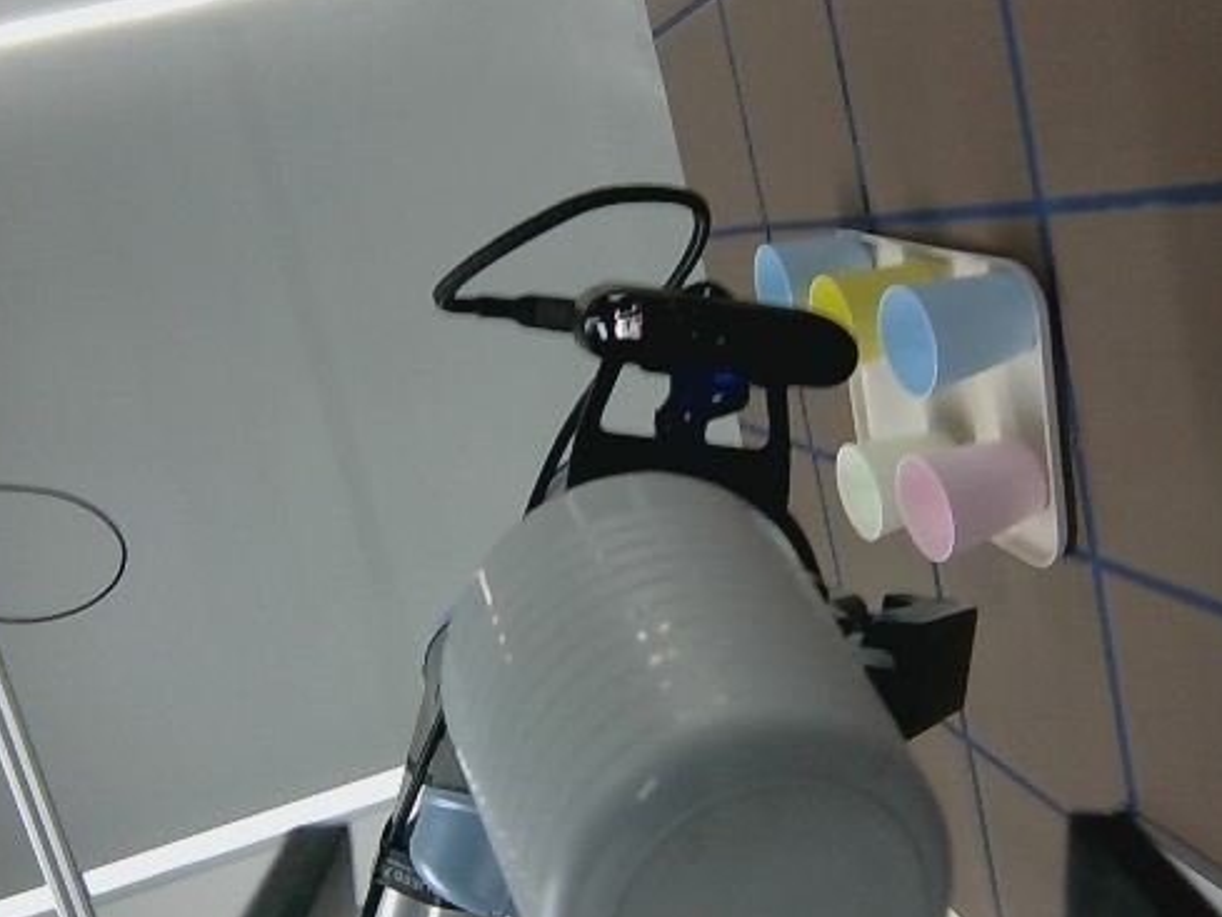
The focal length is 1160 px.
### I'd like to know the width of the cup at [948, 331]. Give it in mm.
Close to 63 millimeters.

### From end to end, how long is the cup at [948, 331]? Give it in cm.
It's about 10.2 centimeters long.

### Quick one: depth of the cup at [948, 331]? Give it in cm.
I'd say 73.9 centimeters.

